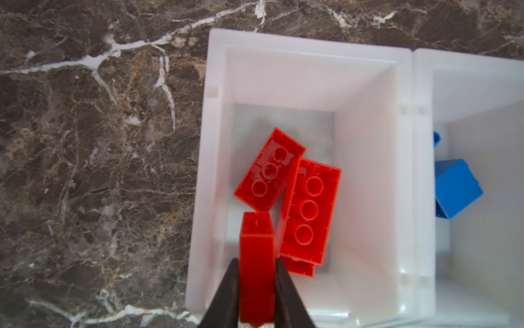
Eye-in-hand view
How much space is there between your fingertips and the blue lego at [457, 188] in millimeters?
178 millimeters
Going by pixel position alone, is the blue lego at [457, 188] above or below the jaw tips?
above
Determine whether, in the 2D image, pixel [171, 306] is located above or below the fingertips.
below
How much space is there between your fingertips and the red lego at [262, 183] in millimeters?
70 millimeters
